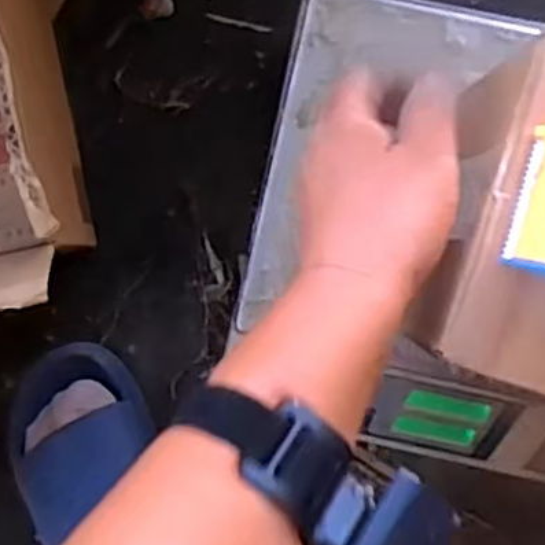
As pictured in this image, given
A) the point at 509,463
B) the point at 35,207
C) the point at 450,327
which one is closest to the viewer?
the point at 450,327

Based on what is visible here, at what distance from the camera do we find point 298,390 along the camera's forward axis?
12.63 inches

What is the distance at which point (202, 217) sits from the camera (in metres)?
0.645

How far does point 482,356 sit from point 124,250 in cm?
34.9

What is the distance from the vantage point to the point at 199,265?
2.130 feet

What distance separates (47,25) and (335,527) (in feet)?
1.500

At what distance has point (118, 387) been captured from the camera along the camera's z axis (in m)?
0.644

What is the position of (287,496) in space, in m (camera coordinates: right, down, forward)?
(0.005, 0.079, 0.304)

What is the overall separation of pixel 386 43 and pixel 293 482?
338 mm

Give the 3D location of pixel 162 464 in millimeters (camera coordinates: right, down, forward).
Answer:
(-40, 69, 304)

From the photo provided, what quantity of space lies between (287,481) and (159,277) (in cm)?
36.9

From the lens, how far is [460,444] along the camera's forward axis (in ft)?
2.078

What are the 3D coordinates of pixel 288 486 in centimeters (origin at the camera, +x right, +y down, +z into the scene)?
(0.5, 7.6, 30.4)

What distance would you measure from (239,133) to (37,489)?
31.5cm

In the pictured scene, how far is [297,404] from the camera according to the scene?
12.42 inches

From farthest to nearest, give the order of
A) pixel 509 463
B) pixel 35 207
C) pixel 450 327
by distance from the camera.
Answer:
1. pixel 509 463
2. pixel 35 207
3. pixel 450 327

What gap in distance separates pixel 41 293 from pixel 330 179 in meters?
0.168

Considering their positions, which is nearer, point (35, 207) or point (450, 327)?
point (450, 327)

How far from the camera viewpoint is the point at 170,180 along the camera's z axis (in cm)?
64.6

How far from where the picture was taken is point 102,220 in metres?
0.653

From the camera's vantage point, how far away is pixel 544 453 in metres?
0.630
